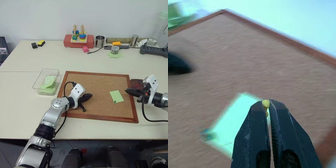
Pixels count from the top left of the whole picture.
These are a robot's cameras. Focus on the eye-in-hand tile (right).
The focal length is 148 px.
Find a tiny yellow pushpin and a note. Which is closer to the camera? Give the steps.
Tiny yellow pushpin: pixel (266, 103), depth ~ 9.6 cm
Note: pixel (231, 126), depth ~ 16.3 cm
Comparison: 9.6 < 16.3
Closer to the camera: tiny yellow pushpin
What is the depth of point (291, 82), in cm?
19.6
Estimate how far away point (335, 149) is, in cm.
13.7
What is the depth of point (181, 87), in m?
0.210
